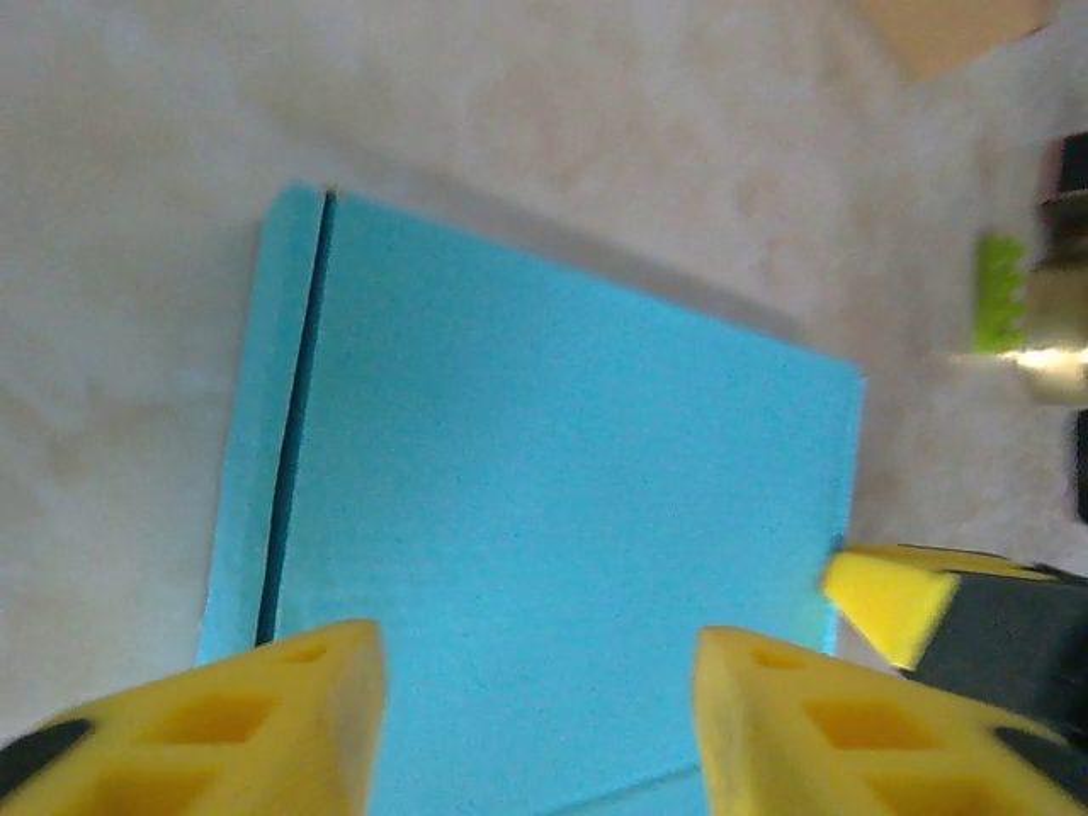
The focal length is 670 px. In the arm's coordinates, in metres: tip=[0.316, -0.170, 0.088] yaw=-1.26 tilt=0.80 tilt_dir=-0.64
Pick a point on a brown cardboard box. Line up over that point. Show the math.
Brown cardboard box: pixel (935, 34)
Spot straight below the gripper: (374, 580)
Error right in the picture: about 0.247 m
Error up in the picture: about 0.189 m
Picture right, in the arm's axes = (cos(yaw), sin(yaw)) = (cos(-1.26), sin(-1.26)) = (0.306, -0.952)
Picture up, in the arm's axes = (-sin(yaw), cos(yaw)) = (0.952, 0.306)
Move = error right * picture right + error up * picture up = 0.247 * (0.306, -0.952) + 0.189 * (0.952, 0.306) = (0.256, -0.177) m
New position = tip + move = (0.316, -0.170) + (0.256, -0.177) = (0.572, -0.347) m
Length of the move = sqrt(0.256^2 + (-0.177)^2) = 0.311 m
Lined up before moving (within 0.02 m)? 0.311 >= 0.02, so no
